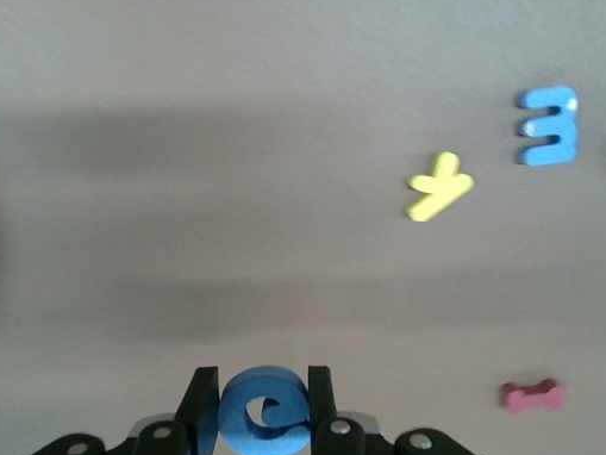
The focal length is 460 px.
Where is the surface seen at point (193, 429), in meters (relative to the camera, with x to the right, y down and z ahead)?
(-0.029, 0.054, 0.122)

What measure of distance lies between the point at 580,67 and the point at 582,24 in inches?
0.75

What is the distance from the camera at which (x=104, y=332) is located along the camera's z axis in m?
0.26

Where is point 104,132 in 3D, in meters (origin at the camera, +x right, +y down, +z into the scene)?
(-0.097, -0.046, 0.221)

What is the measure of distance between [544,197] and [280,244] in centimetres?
13.9

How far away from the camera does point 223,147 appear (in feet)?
0.74

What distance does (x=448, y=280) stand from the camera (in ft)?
0.83

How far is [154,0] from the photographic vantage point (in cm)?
20.4

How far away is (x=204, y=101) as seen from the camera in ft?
0.72

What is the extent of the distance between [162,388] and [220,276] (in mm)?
81

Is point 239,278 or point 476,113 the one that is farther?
point 239,278

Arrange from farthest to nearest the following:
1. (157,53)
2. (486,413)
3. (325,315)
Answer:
1. (486,413)
2. (325,315)
3. (157,53)

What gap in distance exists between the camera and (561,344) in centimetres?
26.7

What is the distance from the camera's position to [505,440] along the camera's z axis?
28.7cm

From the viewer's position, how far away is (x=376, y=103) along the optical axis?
0.22 metres

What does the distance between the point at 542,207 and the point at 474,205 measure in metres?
0.04

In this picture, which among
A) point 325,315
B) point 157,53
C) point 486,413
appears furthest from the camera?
point 486,413

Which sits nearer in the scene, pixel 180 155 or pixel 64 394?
pixel 180 155

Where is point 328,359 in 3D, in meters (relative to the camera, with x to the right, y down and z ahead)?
(0.014, 0.075, 0.265)

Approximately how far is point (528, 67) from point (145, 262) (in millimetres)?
214

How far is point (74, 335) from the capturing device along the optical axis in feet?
0.84

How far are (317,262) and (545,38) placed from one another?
0.15 metres

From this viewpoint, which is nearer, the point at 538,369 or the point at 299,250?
the point at 299,250
